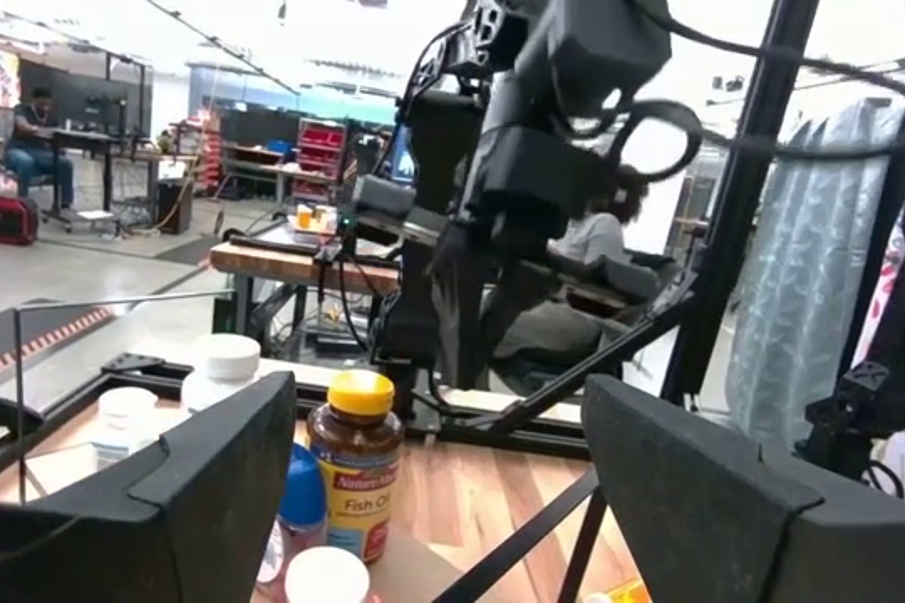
Nudge the blue-capped bottle at (299, 533) a little leftward in the picture: are the white bottle at (123, 434) and the blue-capped bottle at (299, 533) then closer together or further apart?
Answer:
Closer together.
In 'from the camera, the white bottle at (123, 434) is on the ___ of the blue-capped bottle at (299, 533)', which option is correct, left or right?
Answer:
Left.
